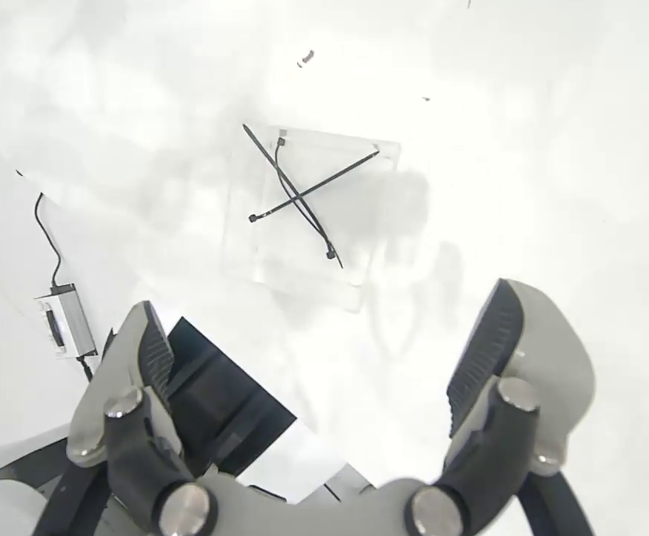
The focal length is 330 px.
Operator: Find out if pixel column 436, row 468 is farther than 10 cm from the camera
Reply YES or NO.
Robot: YES
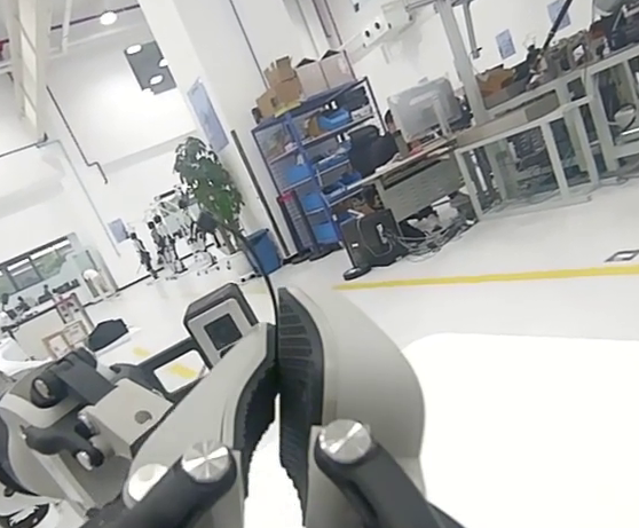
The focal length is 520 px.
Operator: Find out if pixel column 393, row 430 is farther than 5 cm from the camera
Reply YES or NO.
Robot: YES
